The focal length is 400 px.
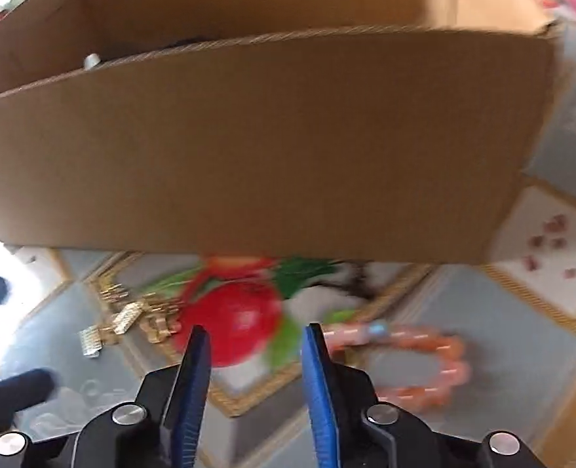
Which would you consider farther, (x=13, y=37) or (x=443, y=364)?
(x=13, y=37)

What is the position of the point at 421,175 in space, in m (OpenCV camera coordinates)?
(0.048, -0.021, 0.137)

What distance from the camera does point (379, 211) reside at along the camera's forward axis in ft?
0.521

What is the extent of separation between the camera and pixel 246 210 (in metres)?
0.171

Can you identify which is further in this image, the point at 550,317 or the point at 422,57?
the point at 550,317

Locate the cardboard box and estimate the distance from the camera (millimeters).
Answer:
(250, 158), 144 millimeters

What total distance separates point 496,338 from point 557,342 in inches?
1.26

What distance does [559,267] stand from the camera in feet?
0.547

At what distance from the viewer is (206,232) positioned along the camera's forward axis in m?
0.190

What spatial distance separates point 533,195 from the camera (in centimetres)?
19.4

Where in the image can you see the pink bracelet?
(421, 358)

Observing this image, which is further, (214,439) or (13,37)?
(13,37)

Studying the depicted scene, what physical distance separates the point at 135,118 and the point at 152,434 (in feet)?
0.350

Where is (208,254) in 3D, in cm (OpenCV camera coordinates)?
(-4.1, 1.1, 20.8)

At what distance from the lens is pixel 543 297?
0.161 m

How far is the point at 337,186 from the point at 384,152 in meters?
0.025

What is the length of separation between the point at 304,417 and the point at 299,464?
0.020 m

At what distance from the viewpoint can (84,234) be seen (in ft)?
0.682

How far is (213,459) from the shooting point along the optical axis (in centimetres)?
14.8
